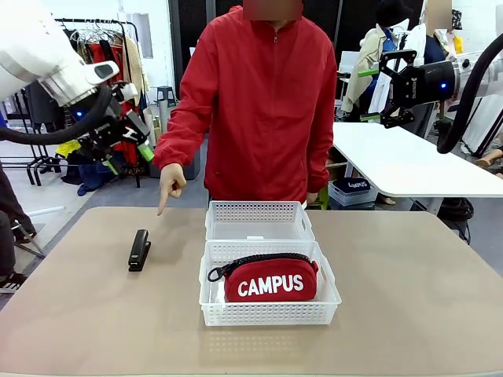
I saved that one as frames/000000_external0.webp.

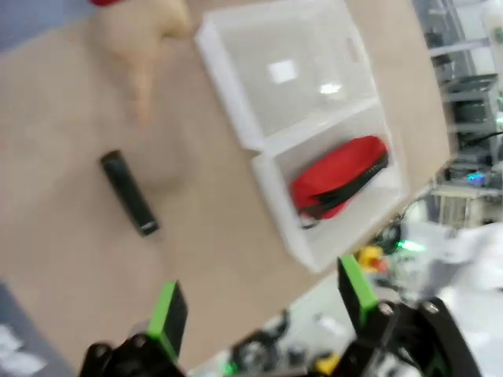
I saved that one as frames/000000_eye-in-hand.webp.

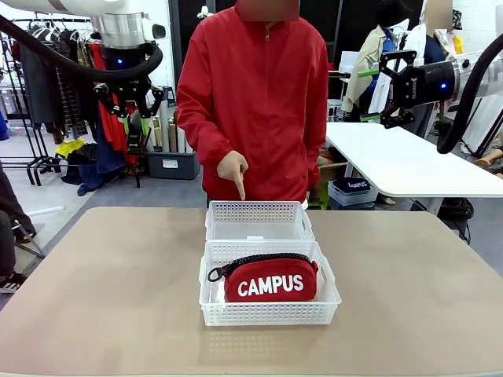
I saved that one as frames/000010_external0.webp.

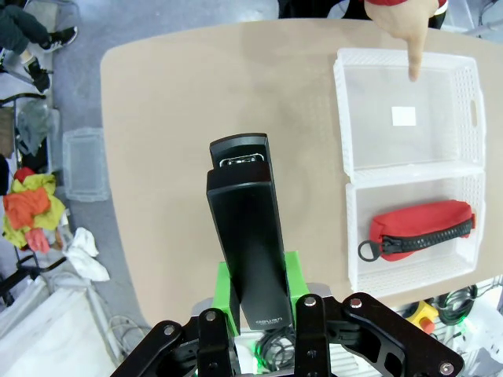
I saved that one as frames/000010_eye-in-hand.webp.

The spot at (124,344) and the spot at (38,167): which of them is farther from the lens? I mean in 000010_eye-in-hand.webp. The spot at (124,344)
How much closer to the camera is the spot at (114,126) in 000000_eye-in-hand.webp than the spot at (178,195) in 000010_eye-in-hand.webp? 6.2 in
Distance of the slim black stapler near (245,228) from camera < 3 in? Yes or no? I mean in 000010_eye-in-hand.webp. No
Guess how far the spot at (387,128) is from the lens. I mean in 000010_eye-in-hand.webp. 18.6 in
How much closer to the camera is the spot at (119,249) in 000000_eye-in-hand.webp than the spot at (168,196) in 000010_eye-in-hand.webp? 5.4 in
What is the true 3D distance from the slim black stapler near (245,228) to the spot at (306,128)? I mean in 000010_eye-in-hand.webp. 15.5 in
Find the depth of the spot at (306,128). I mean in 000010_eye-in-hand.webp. 18.8 in
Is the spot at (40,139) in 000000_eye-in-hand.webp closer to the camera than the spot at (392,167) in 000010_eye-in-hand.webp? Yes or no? Yes
